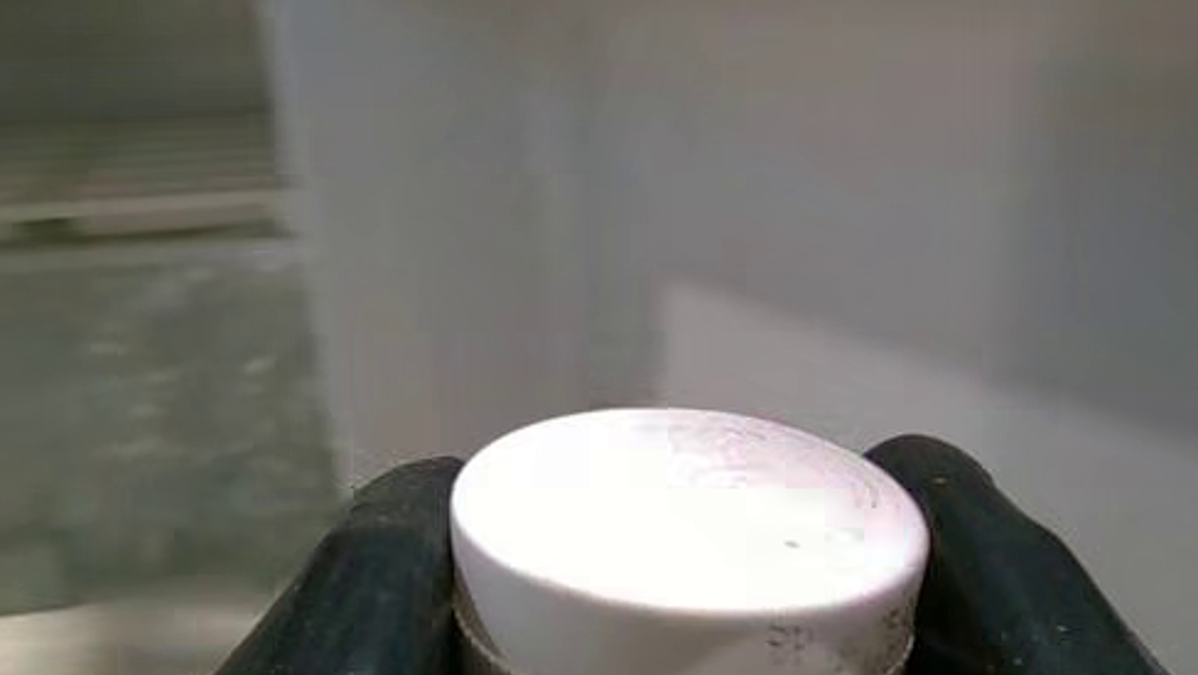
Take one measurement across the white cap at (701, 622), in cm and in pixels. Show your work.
Real size ~ 3.1 cm
Endpoints: (462, 622), (909, 622)
Size in the image = 909 - 462 = 447 px
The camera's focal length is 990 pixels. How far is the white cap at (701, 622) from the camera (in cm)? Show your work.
Distance from the camera = focal length * real size / size in the image = 990 * 3.1 / 447 = 6.9 cm
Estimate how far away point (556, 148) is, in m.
0.35
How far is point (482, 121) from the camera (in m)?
0.33
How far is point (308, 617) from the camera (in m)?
0.07
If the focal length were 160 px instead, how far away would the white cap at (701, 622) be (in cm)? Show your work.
Distance from the camera = focal length * real size / size in the image = 160 * 3.1 / 447 = 1.1 cm
